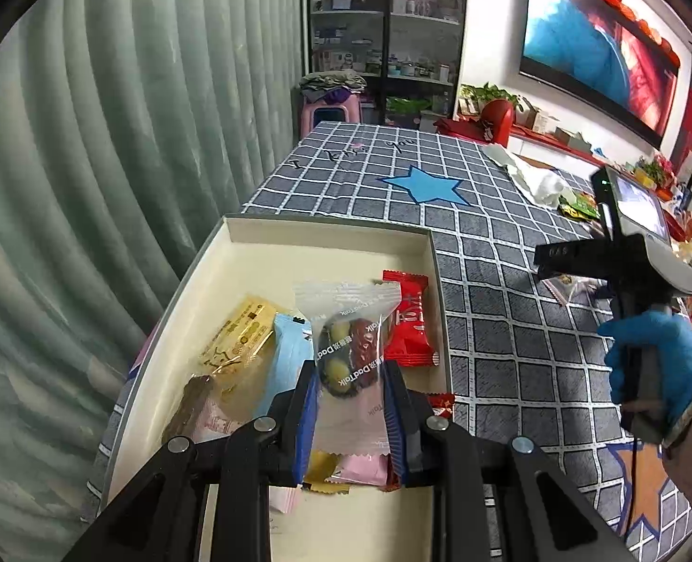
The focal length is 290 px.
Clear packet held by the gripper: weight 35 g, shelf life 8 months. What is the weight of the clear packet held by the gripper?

35 g

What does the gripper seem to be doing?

Picking up a wrapped snack

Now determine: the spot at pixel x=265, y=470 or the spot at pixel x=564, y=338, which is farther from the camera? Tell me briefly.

It would be the spot at pixel x=564, y=338.

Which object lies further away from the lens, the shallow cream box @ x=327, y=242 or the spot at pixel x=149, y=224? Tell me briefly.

The farther one is the spot at pixel x=149, y=224.

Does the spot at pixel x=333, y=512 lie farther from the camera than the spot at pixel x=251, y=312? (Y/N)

N

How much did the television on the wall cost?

The photo doesn't show what the television cost, so I can't tell.

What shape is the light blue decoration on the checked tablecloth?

It is shaped like a five-pointed star.

